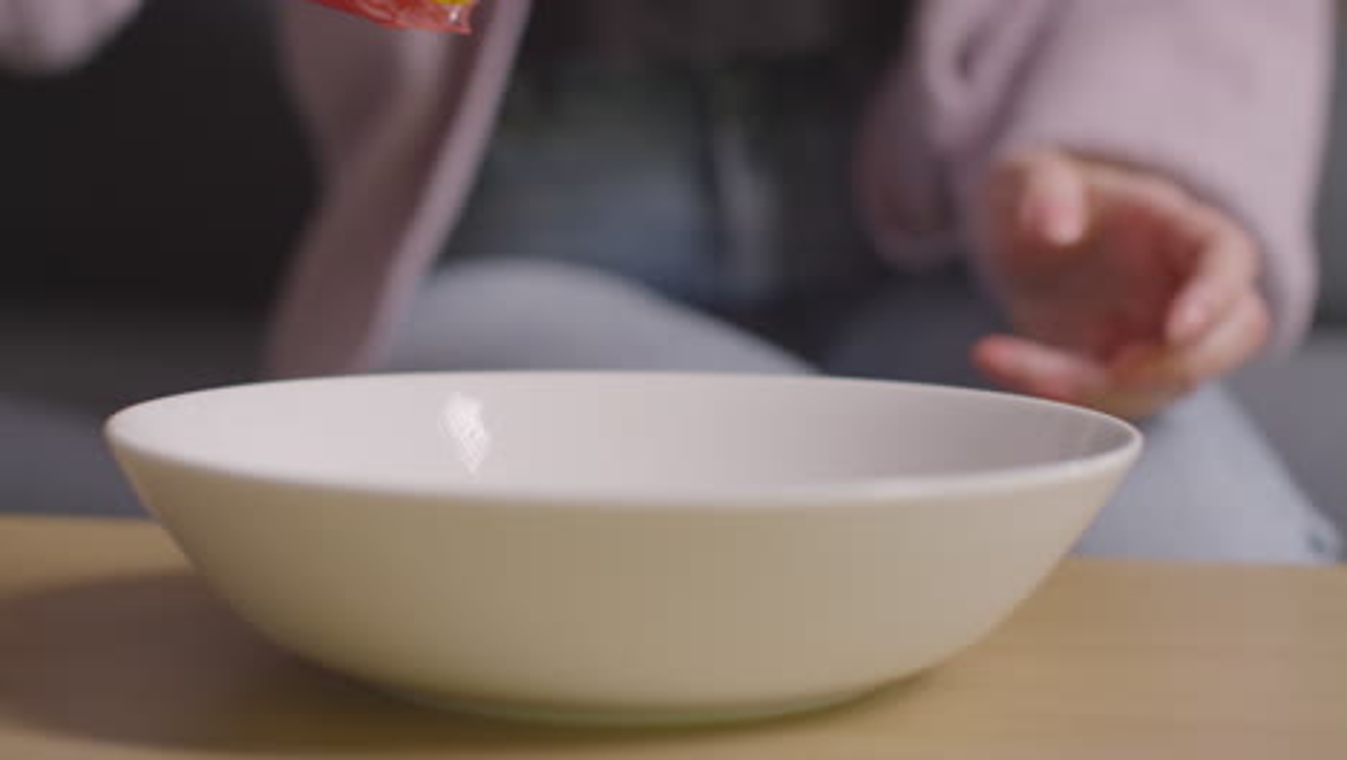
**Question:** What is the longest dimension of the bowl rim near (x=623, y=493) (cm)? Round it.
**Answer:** 23 cm

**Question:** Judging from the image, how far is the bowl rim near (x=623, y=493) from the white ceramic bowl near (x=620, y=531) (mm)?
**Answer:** 8 mm

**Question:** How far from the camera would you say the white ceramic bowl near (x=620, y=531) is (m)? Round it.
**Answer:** 0.49 m

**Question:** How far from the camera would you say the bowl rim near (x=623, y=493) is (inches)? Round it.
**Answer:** 19 in

